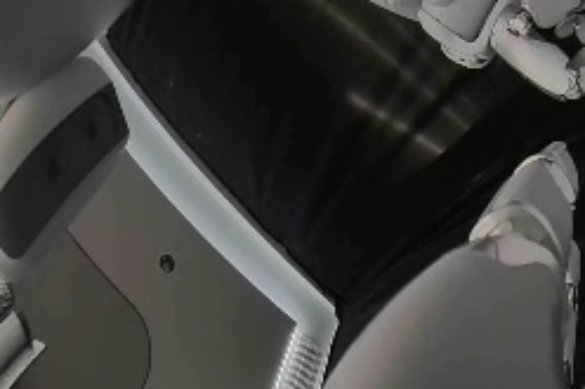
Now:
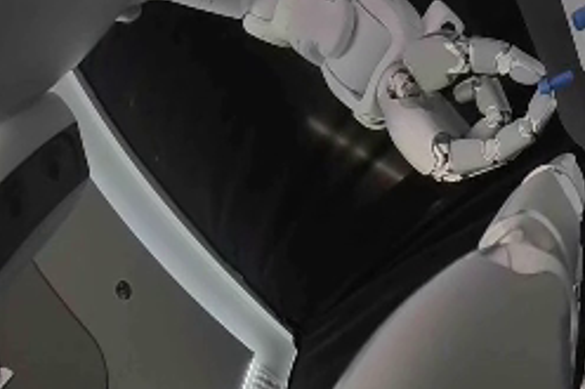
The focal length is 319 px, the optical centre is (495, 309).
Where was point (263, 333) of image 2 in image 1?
[305, 304]
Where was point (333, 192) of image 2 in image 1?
[376, 163]
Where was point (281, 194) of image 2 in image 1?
[324, 166]
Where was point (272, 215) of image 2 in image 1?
[314, 187]
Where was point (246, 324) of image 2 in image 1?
[289, 294]
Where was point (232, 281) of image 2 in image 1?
[274, 253]
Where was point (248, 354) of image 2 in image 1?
[291, 325]
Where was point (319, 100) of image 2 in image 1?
[360, 71]
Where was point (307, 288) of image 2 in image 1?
[350, 260]
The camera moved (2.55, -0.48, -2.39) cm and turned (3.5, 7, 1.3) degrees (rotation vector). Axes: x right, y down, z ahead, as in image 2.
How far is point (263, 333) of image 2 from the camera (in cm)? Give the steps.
Same point in image 1: (305, 304)
Lens distortion: too large to triangulate
Estimated depth ≈ 120.0 cm
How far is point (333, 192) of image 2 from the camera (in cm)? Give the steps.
Same point in image 1: (376, 163)
Lens distortion: too large to triangulate
Estimated depth ≈ 107.6 cm
